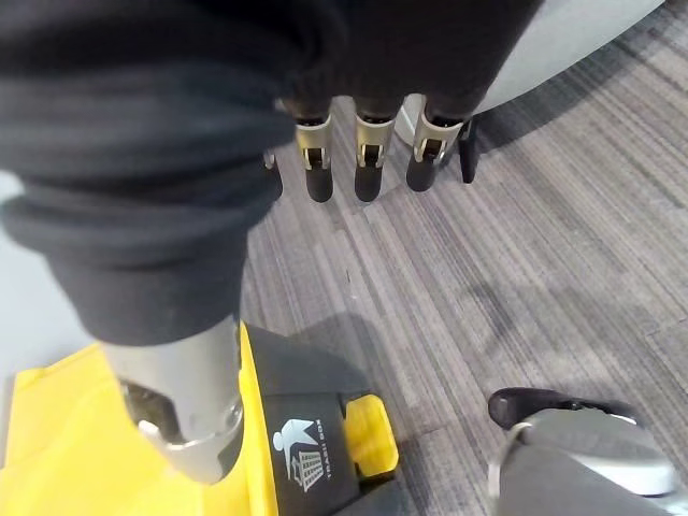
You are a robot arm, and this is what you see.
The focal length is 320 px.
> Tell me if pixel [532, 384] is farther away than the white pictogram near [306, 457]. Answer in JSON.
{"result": true}
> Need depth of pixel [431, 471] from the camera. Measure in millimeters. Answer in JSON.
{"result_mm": 547}
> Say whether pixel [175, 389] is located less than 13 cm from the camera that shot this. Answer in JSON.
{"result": true}
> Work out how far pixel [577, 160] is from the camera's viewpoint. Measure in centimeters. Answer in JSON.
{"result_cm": 62.8}
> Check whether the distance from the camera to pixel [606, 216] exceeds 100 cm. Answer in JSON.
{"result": false}
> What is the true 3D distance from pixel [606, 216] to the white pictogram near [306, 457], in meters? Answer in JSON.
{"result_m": 0.630}
